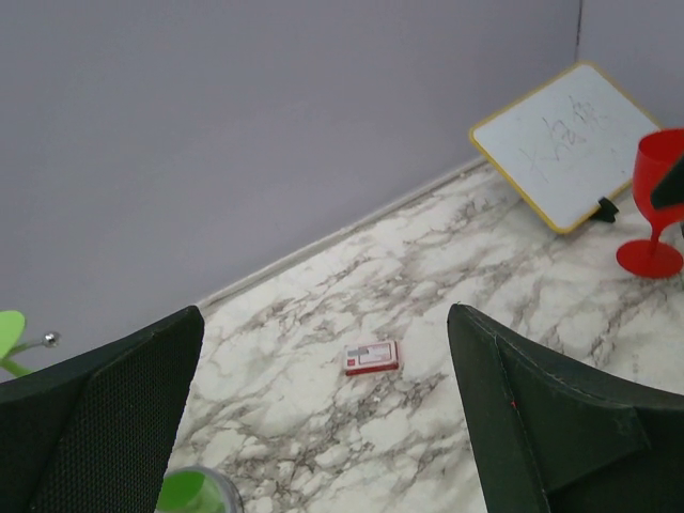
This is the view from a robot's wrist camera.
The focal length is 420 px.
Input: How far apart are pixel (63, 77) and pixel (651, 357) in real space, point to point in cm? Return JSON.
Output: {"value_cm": 74.8}
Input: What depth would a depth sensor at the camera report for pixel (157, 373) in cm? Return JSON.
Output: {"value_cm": 11.1}
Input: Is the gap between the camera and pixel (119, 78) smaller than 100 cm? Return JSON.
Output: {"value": true}
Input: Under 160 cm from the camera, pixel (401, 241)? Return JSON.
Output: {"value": true}
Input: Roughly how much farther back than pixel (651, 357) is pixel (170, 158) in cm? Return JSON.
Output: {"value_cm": 13.5}
